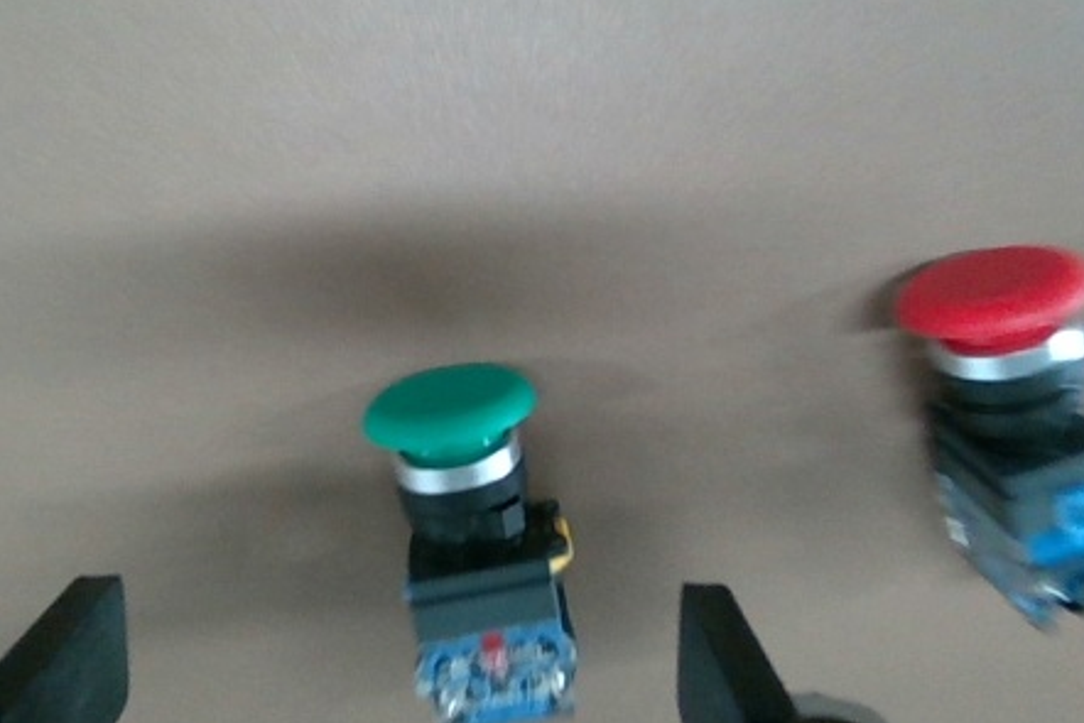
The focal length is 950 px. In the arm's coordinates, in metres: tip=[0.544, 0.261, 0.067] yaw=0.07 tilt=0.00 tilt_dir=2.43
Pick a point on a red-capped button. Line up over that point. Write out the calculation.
Red-capped button: at (994, 297)
Going straight down, the gripper lands at: (424, 507)
Offset right in the picture ≈ 0.123 m
Offset up in the picture ≈ 0.048 m
Picture right, in the arm's axes = (cos(yaw), sin(yaw)) = (cos(0.07), sin(0.07)) = (0.998, 0.070)
Picture up, in the arm's axes = (-sin(yaw), cos(yaw)) = (-0.070, 0.998)
Move = offset right × picture right + offset up × picture up = 0.123 × (0.998, 0.070) + 0.048 × (-0.070, 0.998) = (0.119, 0.057) m
Target = tip + move = (0.544, 0.261) + (0.119, 0.057) = (0.663, 0.318) m
Distance to move = √(0.119² + 0.057²) = 0.132 m
Already lined up (within 0.02 m)? 0.132 ≥ 0.02, so no
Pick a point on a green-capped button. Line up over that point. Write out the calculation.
Green-capped button: at (445, 417)
Going straight down, the gripper lands at: (424, 507)
Offset right in the picture ≈ 0.005 m
Offset up in the picture ≈ 0.021 m
Picture right, in the arm's axes = (cos(yaw), sin(yaw)) = (cos(0.07), sin(0.07)) = (0.998, 0.070)
Picture up, in the arm's axes = (-sin(yaw), cos(yaw)) = (-0.070, 0.998)
Move = offset right × picture right + offset up × picture up = 0.005 × (0.998, 0.070) + 0.021 × (-0.070, 0.998) = (0.004, 0.021) m
Target = tip + move = (0.544, 0.261) + (0.004, 0.021) = (0.548, 0.282) m
Distance to move = √(0.004² + 0.021²) = 0.021 m
Already lined up (within 0.02 m)? 0.021 ≥ 0.02, so no
